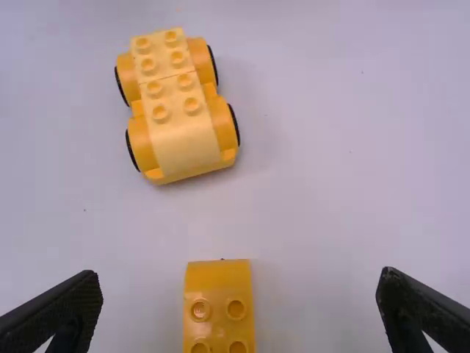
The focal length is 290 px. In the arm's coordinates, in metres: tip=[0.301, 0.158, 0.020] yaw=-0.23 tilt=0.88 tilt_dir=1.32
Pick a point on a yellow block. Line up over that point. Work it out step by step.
Yellow block: at (217, 307)
Spot straight below the gripper: (236, 292)
Gap right in the picture: about -0.009 m
Gap up in the picture: about -0.006 m
Picture right, in the arm's axes = (cos(yaw), sin(yaw)) = (cos(-0.23), sin(-0.23)) = (0.974, -0.228)
Picture up, in the arm's axes = (-sin(yaw), cos(yaw)) = (0.228, 0.974)
Move = gap right * picture right + gap up * picture up = -0.009 * (0.974, -0.228) + (-0.006) * (0.228, 0.974) = (-0.010, -0.004) m
Goal = tip + move = (0.301, 0.158) + (-0.010, -0.004) = (0.291, 0.154) m
Length of the move = sqrt((-0.010)^2 + (-0.004)^2) = 0.011 m
Lined up already (within 0.02 m)? 0.011 < 0.02, so yes
